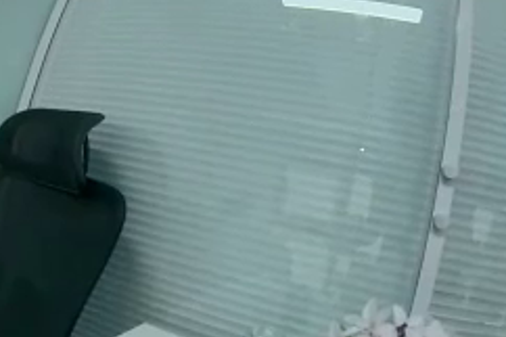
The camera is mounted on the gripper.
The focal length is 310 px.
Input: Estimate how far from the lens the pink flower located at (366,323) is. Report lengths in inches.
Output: 15.3 inches.
